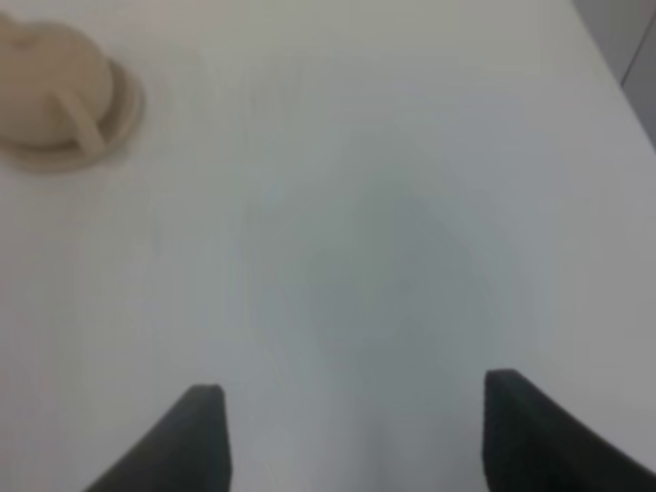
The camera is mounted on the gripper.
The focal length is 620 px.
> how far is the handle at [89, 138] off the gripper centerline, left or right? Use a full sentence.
Centering the tool tip on the handle at [89, 138] calls for a sideways translation of 16.4 centimetres left.
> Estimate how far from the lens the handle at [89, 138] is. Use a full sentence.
The handle at [89, 138] is at a depth of 42.2 centimetres.
